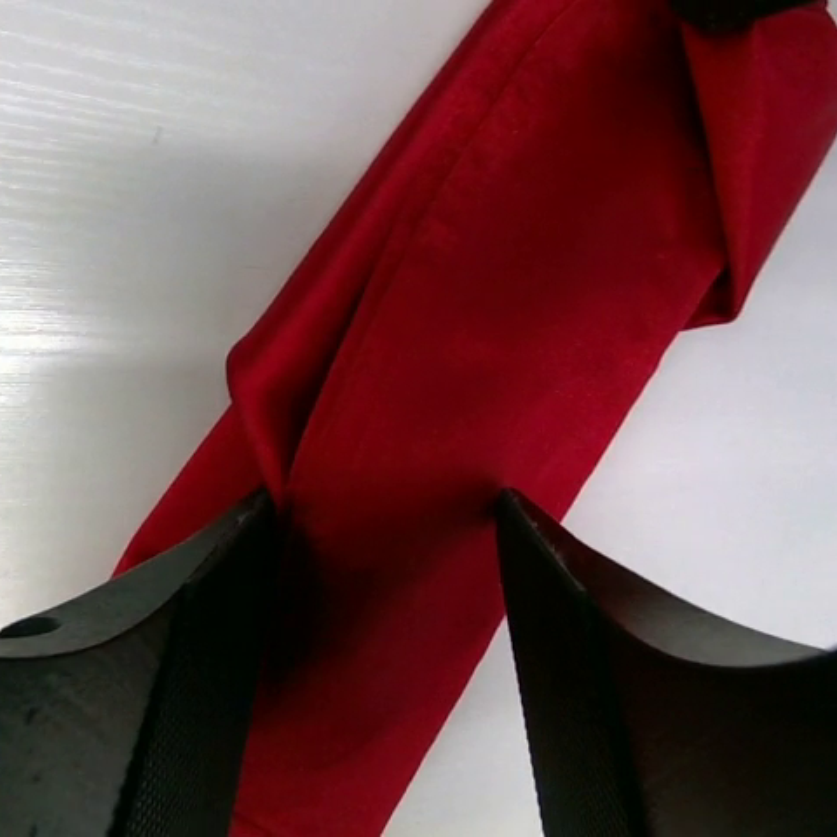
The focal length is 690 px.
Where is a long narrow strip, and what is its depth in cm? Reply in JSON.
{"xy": [532, 279], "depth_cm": 15.6}
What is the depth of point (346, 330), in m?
0.15
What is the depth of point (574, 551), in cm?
10.5
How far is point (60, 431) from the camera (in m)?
0.14
